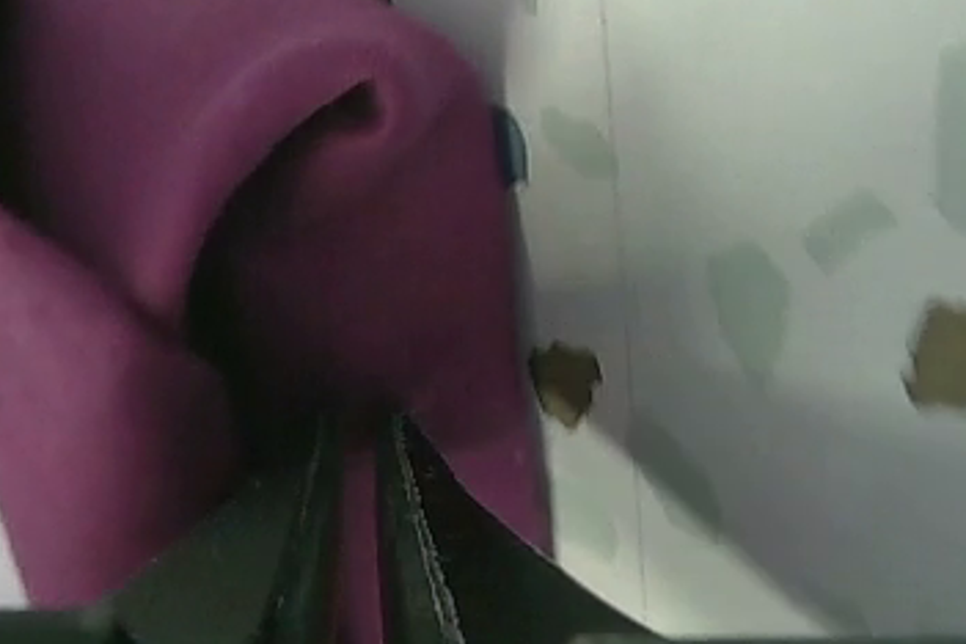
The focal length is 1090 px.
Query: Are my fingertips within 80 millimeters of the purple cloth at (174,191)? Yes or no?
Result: yes
